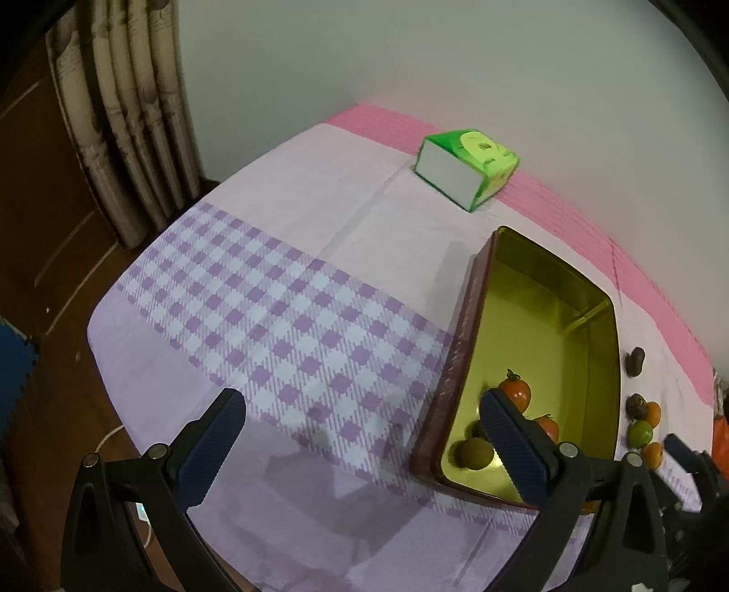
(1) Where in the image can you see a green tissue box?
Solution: (469, 169)
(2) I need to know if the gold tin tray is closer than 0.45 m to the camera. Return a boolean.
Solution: true
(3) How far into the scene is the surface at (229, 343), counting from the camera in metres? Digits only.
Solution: 0.198
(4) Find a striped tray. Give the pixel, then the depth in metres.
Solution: no striped tray in view
